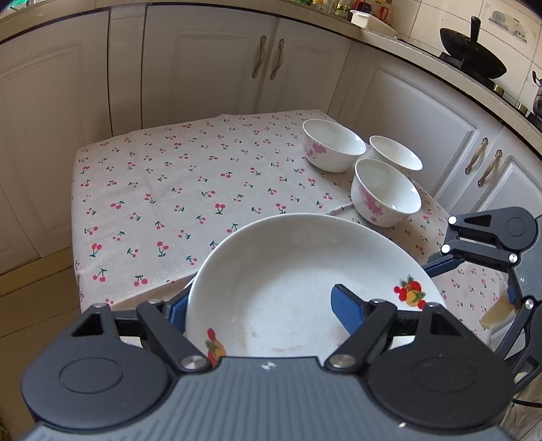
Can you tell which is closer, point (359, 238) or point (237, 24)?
point (359, 238)

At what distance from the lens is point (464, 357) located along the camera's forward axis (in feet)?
0.156

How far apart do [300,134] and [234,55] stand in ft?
1.158

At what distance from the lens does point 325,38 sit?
672mm

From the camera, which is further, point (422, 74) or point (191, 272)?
point (422, 74)

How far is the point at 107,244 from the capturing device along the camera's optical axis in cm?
22.3

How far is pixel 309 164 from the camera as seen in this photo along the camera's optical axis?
39.3cm

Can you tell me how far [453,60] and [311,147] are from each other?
0.858 meters

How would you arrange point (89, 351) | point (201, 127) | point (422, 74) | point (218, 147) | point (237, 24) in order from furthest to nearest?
point (422, 74) → point (237, 24) → point (201, 127) → point (218, 147) → point (89, 351)

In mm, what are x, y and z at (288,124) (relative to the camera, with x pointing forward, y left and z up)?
(483, -41, 210)

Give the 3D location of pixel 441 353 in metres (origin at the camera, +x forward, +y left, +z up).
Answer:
(0.052, -0.049, -0.035)

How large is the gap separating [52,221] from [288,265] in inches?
30.09

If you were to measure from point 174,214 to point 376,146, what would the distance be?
1.225 feet

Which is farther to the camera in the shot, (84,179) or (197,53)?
(197,53)

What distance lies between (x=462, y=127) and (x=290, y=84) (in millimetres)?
591

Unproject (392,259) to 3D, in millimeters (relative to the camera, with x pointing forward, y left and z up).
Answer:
(182, -99, -25)

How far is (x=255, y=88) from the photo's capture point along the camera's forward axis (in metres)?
0.705

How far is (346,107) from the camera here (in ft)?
2.956

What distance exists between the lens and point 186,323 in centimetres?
10.9

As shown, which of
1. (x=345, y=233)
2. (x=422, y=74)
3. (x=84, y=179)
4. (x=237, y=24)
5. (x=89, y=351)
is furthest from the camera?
(x=422, y=74)

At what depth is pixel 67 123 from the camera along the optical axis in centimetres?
42.2

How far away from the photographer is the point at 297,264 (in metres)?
0.180

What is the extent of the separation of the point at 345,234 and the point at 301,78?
77.9 cm
